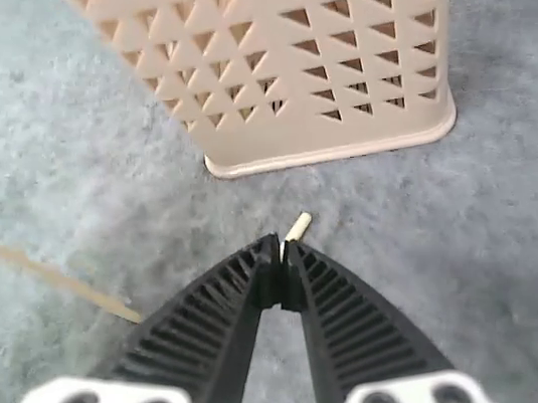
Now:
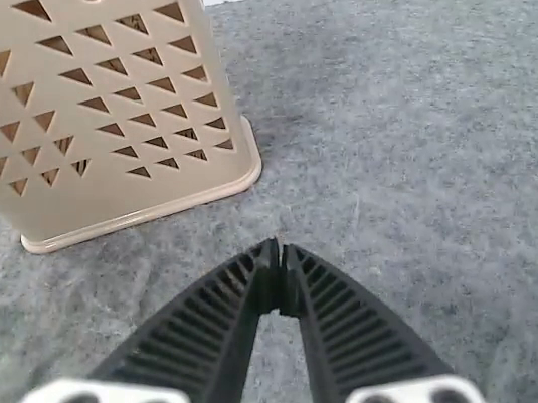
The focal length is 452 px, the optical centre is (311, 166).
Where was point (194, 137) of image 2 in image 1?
[399, 84]
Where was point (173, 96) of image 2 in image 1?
[391, 42]
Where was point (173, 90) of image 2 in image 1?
[393, 35]
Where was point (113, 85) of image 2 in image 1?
[331, 28]
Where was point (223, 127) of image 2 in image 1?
[433, 76]
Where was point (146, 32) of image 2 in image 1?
out of view
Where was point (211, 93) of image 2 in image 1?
[434, 40]
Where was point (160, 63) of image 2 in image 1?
[389, 5]
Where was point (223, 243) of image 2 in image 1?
[411, 199]
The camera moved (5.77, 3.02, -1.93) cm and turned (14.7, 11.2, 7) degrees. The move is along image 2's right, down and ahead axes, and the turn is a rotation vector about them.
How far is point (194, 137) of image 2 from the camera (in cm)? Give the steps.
Same point in image 1: (399, 84)
Lens distortion: small
With the camera's turn undone = (399, 84) rotated by (-14.7, -11.2, -7) degrees = (305, 197)
Parallax in x = 305 - 194 = 111 px
Pixels from centre = 305 - 311 = -6 px
Depth = (focal length * move right - pixels from centre * move ahead) / parallax = (452 * 5.77 - (-6) * (-1.93)) / 111 = (2608.04 - 11.58) / 111 = 2596.46 / 111 = 23.4 cm
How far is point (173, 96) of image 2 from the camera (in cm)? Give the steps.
Same point in image 1: (391, 42)
Lens distortion: small
With the camera's turn undone = (391, 42) rotated by (-14.7, -11.2, -7) degrees = (292, 159)
Parallax in x = 292 - 173 = 119 px
Pixels from centre = 292 - 311 = -19 px
Depth = (focal length * move right - pixels from centre * move ahead) / parallax = (452 * 5.77 - (-19) * (-1.93)) / 119 = (2608.04 - 36.67) / 119 = 2571.37 / 119 = 21.6 cm
